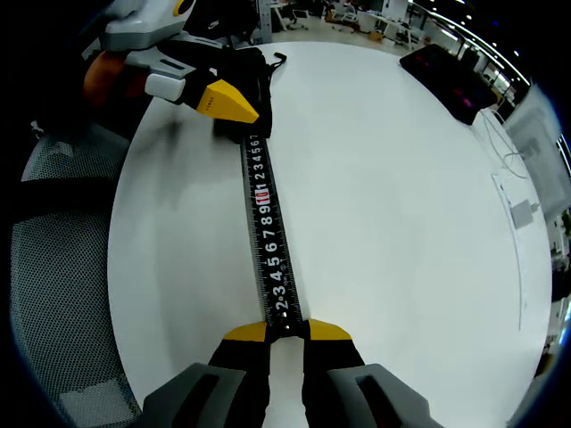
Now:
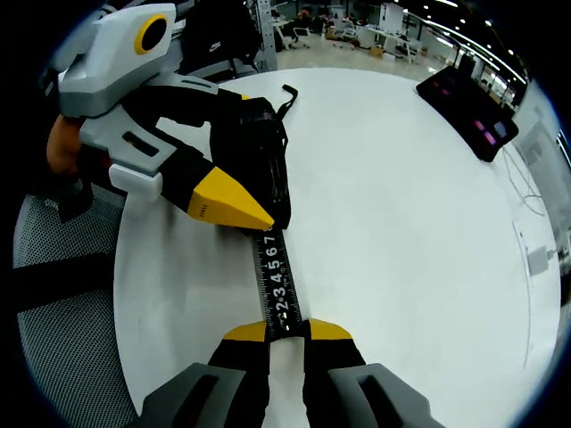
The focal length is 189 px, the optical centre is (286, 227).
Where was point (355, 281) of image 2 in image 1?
[328, 177]
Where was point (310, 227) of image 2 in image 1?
[290, 139]
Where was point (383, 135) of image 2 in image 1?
[359, 87]
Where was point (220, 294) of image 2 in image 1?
[210, 190]
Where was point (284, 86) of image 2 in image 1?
[275, 54]
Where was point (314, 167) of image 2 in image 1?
[296, 103]
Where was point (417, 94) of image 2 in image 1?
[400, 66]
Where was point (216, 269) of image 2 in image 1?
[209, 173]
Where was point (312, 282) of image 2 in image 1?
[290, 175]
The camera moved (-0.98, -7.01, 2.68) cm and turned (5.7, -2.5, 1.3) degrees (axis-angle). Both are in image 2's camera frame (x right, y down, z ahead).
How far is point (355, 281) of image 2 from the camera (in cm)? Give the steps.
Same point in image 1: (328, 177)
Lens distortion: small
With the camera's turn undone = (328, 177) rotated by (-5.7, 2.5, -1.3) degrees = (335, 195)
Parallax in y = 195 - 281 = -86 px
Pixels from centre = 195 - 227 = -32 px
Depth = (focal length · move down - pixels from centre · move ahead) / parallax = (189 · (-7.01) - (-32) · 2.68) / (-86) = (-1324.89 - (-85.76)) / (-86) = -1239.13 / (-86) = 14.4 cm
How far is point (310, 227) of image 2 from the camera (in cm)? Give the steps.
Same point in image 1: (290, 139)
Lens distortion: too large to triangulate
Depth ≈ 15.4 cm
